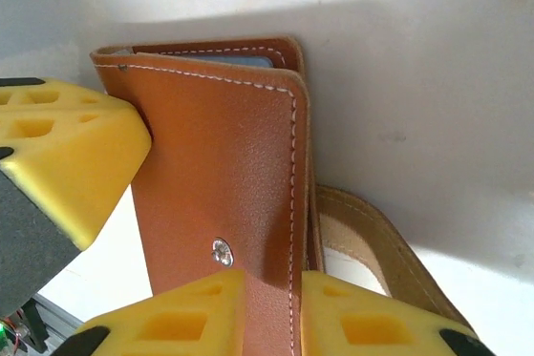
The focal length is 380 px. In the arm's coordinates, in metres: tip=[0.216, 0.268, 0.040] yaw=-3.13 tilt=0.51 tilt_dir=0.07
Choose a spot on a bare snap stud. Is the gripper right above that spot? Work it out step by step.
Bare snap stud: at (222, 253)
Where the gripper would land: (280, 275)
Error right in the picture: about -0.021 m
Error up in the picture: about -0.006 m (measured parallel to the ground, though from here the point appears above the landing spot)
Picture right, in the arm's axes = (cos(yaw), sin(yaw)) = (cos(-3.13), sin(-3.13)) = (-1.000, -0.012)
Picture up, in the arm's axes = (-sin(yaw), cos(yaw)) = (0.012, -1.000)
Move = error right * picture right + error up * picture up = -0.021 * (-1.000, -0.012) + (-0.006) * (0.012, -1.000) = (0.021, 0.006) m
Goal = tip + move = (0.216, 0.268) + (0.021, 0.006) = (0.237, 0.274) m
Length of the move = sqrt(0.021^2 + 0.006^2) = 0.022 m
Lined up (within 0.02 m)? 0.022 >= 0.02, so no
